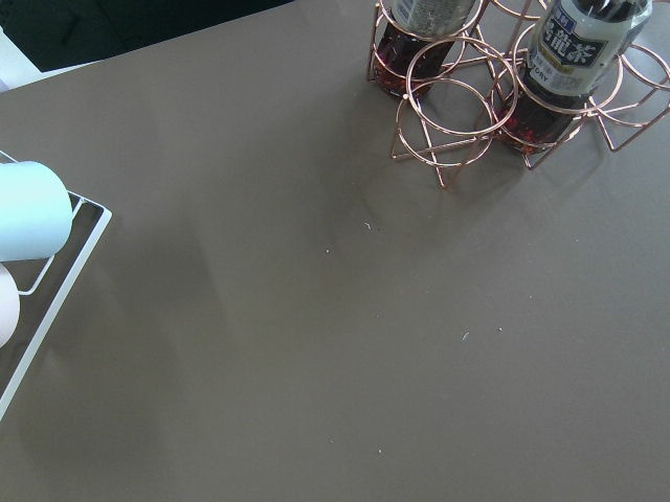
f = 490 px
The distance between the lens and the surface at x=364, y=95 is fifty centimetres.
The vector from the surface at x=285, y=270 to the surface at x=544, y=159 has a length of twenty-eight centimetres.
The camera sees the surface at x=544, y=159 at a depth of forty-eight centimetres.
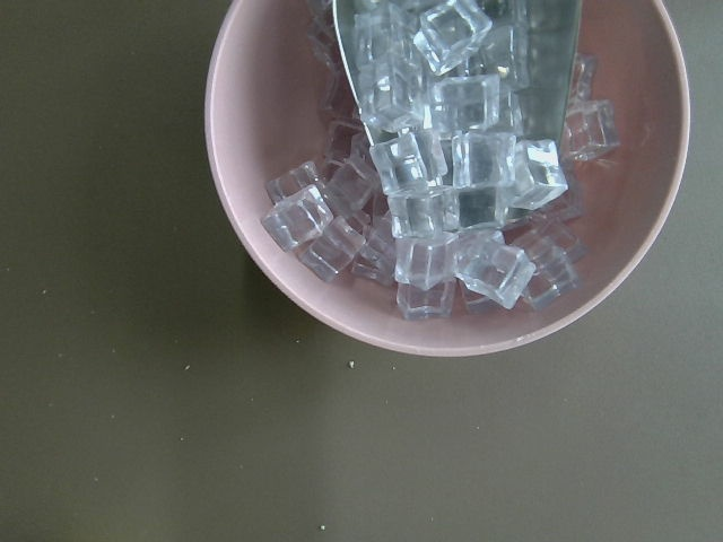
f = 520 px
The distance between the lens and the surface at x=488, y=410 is thirty-one centimetres.
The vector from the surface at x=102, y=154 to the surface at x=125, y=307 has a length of nine centimetres.
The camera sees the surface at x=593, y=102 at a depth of twenty-six centimetres.
